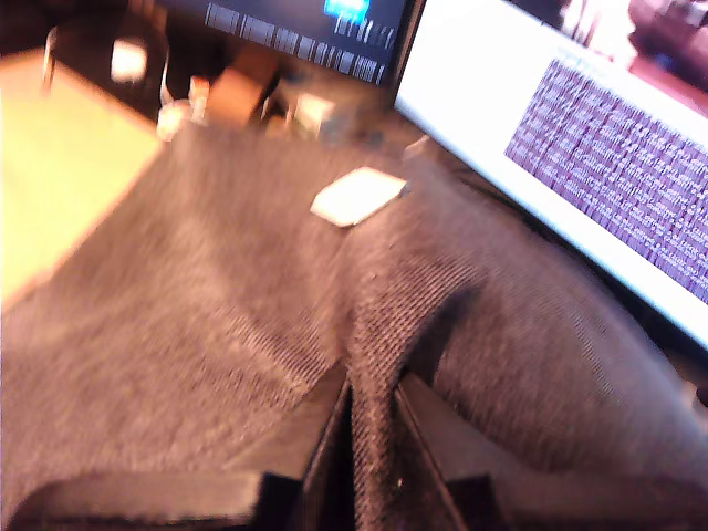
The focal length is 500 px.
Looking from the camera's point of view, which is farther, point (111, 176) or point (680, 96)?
point (111, 176)

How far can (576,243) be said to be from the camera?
0.502 meters

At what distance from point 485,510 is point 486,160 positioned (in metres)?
0.522

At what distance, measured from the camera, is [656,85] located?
0.403m

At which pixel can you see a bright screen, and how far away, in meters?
[599,154], 0.455 meters

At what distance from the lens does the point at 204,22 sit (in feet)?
2.051

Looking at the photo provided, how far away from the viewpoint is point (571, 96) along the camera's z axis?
45.6 centimetres

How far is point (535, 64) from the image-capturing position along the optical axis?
0.470m

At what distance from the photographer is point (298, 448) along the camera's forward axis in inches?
3.38

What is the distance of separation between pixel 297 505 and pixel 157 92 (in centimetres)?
75.4

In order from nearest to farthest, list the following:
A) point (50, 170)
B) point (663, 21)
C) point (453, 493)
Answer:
point (453, 493), point (663, 21), point (50, 170)

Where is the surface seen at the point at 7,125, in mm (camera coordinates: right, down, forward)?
(-437, -176, 618)

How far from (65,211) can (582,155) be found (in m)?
0.534

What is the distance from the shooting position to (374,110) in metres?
0.719

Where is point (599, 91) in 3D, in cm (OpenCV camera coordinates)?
(20.6, -15.4, 43.7)

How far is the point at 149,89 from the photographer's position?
2.340ft

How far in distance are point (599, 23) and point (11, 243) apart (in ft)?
1.918

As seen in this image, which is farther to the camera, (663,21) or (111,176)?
(111,176)
